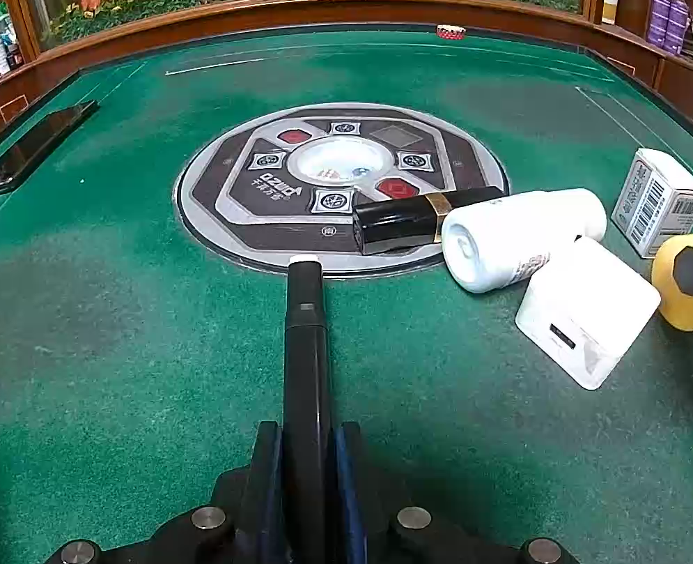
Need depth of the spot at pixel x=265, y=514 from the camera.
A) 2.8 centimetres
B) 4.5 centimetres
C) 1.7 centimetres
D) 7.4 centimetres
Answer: D
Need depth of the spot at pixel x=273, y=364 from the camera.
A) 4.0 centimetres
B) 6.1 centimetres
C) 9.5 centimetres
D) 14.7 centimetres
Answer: D
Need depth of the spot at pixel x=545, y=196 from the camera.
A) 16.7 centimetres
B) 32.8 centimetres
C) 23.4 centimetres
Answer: A
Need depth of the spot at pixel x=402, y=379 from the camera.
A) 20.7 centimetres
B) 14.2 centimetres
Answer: B
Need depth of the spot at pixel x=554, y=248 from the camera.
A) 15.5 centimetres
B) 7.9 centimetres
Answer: A
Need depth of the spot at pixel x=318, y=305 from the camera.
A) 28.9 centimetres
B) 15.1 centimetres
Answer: B
